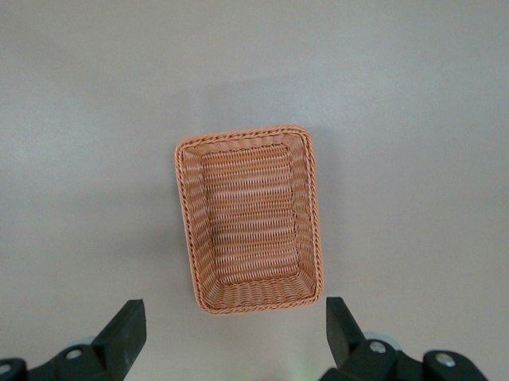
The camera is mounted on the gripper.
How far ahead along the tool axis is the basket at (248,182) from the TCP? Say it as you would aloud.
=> Four hundred thirty-six millimetres
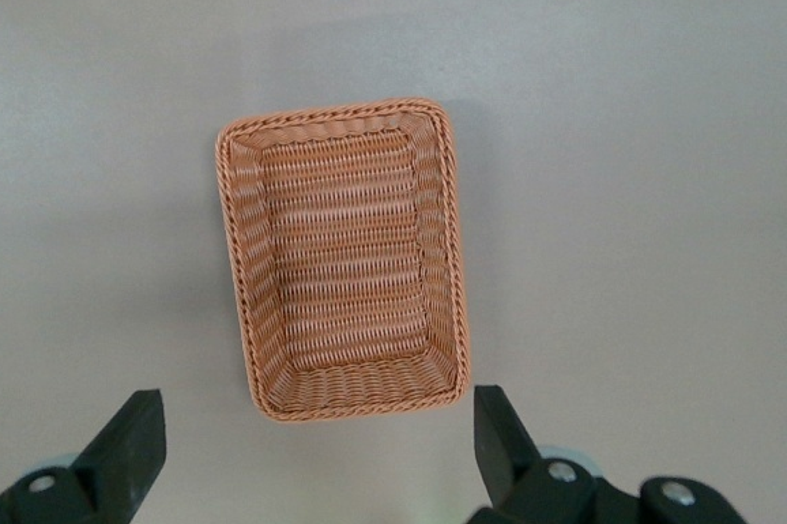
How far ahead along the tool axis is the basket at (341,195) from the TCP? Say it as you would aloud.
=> Four hundred thirty-seven millimetres
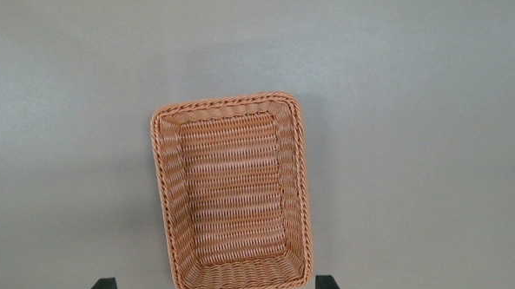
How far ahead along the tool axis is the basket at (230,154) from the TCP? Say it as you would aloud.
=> Four hundred thirty-seven millimetres
